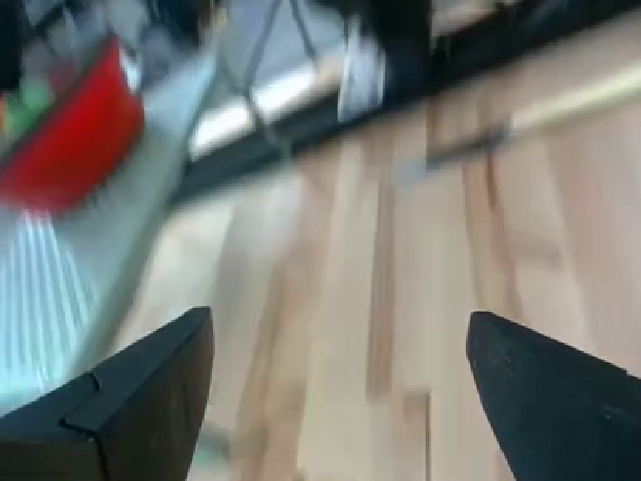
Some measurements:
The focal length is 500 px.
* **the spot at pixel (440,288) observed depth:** 12.9 inches
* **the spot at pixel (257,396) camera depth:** 14.1 inches
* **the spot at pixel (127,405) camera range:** 2.5 inches
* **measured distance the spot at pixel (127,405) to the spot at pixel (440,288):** 11.2 inches
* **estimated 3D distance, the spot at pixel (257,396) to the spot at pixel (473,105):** 11.4 inches
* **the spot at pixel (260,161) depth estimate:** 21.2 inches
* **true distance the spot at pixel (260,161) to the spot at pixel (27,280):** 10.3 inches
